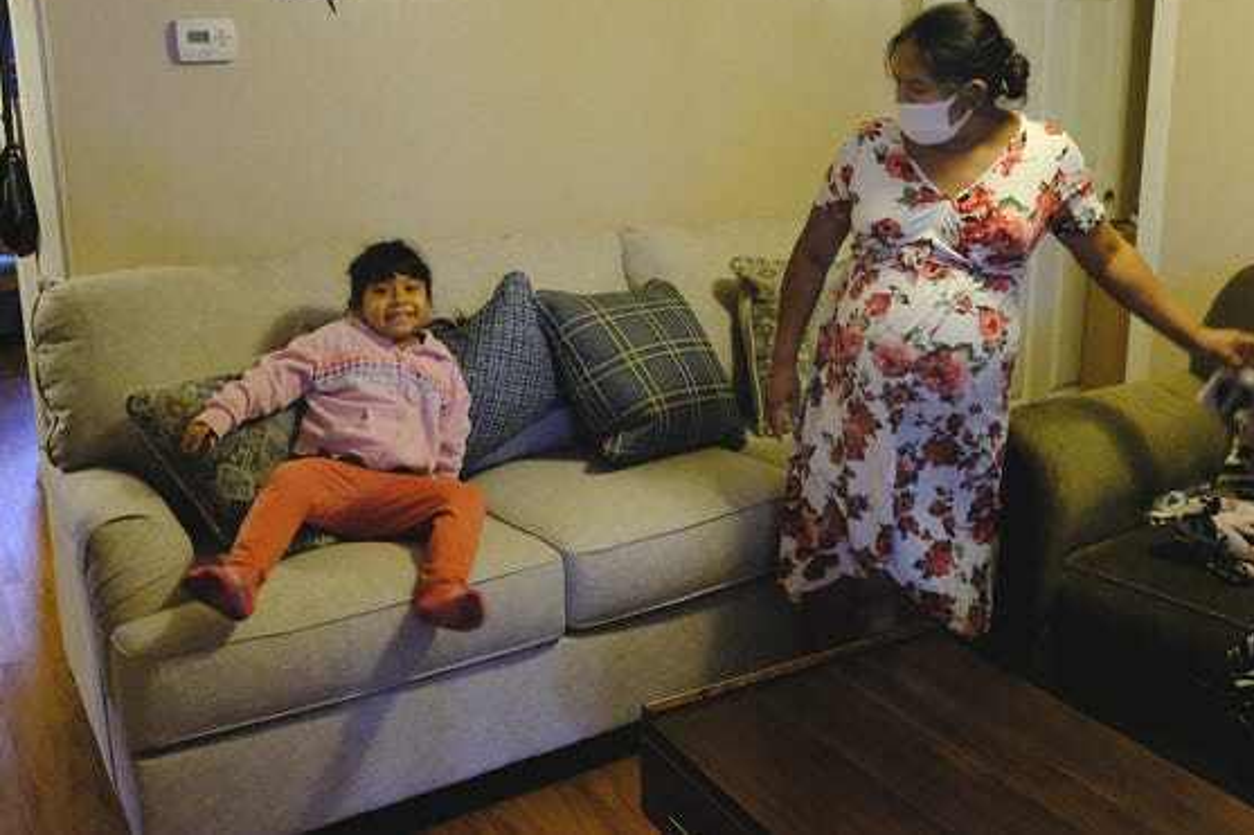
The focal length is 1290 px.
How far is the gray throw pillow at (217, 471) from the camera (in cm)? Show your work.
Endpoints: (216, 375), (216, 551)
Real span ≈ 29.1 cm
Span in the image = 551 - 375 = 176 px
Distance = focal length · real span / span in the image = 1290 · 29.1 / 176 = 213.3 cm
